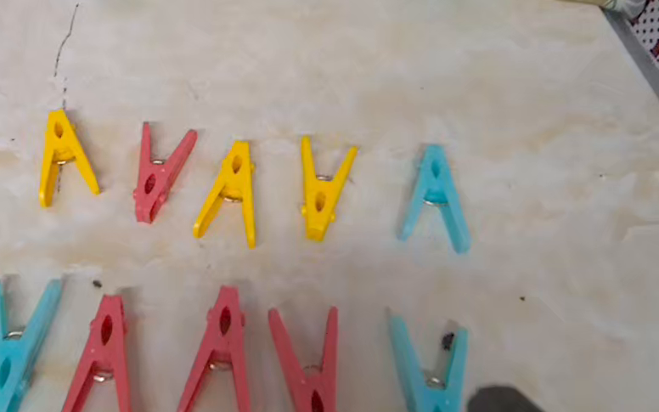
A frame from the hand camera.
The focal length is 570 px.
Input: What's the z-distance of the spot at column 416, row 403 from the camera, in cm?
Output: It's 25.4 centimetres away.
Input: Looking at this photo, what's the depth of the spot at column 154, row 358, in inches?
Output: Roughly 9.9 inches.
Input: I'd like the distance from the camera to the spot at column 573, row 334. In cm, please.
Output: Looks like 29.7 centimetres.
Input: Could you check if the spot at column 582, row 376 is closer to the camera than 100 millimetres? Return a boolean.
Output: False
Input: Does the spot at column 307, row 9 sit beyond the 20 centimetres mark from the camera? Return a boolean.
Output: True
